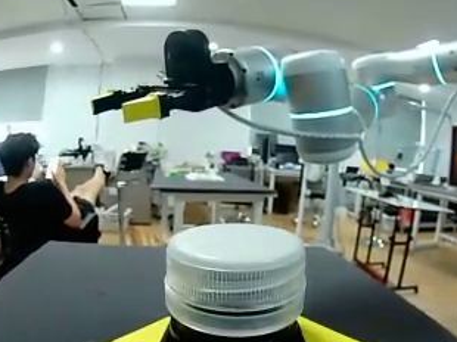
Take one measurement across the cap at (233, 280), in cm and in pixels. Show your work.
True size ≈ 4.1 cm
Opposite edges: (165, 277), (305, 284)
Size in the image = √((305 − 165)² + (284 − 277)²) = 140 px
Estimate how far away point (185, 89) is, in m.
0.372
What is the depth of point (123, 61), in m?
3.905
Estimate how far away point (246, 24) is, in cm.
300.4
